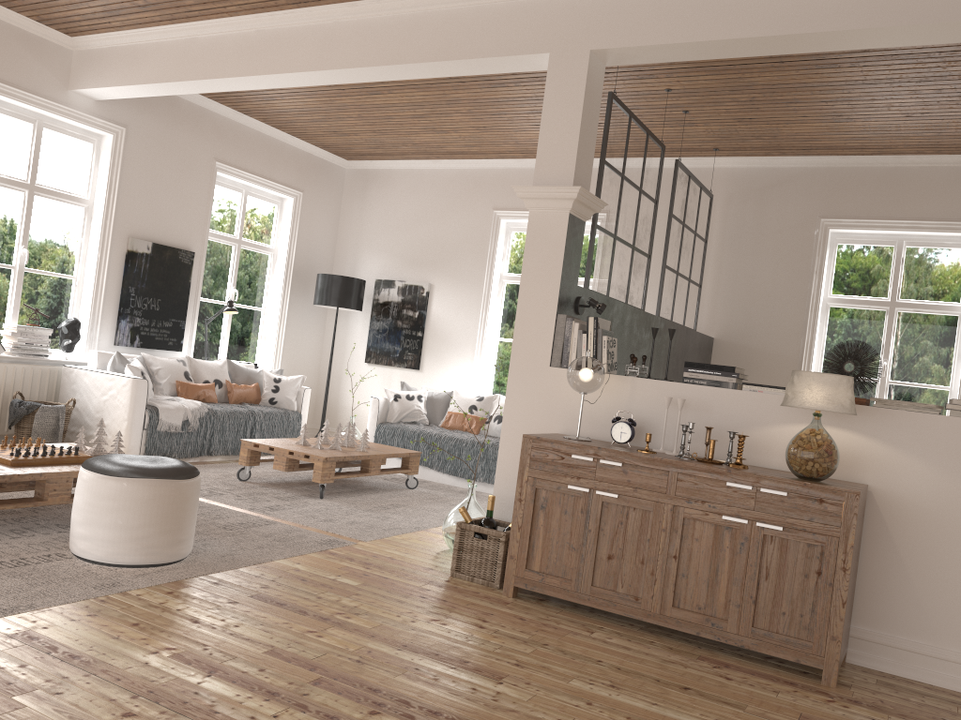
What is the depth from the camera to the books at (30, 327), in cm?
631.2
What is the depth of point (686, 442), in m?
3.595
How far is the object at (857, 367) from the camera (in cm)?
368.3
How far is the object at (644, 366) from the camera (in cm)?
415.9
